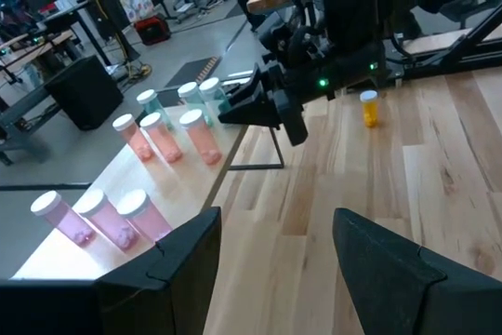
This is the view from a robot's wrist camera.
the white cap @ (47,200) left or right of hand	left
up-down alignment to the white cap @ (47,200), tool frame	7.0 cm down
